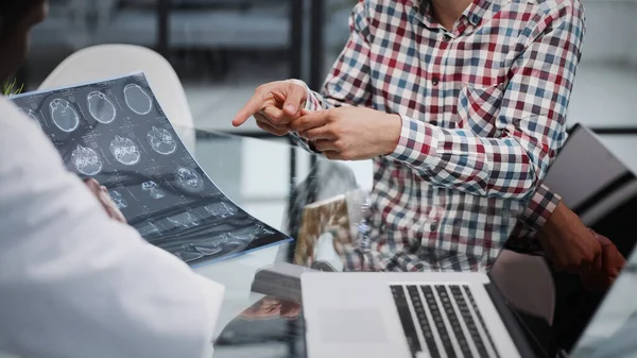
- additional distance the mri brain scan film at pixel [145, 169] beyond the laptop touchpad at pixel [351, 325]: 0.37 m
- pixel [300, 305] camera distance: 1.58 m
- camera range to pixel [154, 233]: 1.74 m
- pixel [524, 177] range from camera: 1.86 m
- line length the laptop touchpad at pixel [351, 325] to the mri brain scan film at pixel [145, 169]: 0.50 m
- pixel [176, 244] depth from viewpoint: 1.72 m
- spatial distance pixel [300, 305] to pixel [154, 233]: 0.27 m
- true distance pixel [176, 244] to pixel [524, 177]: 0.51 m
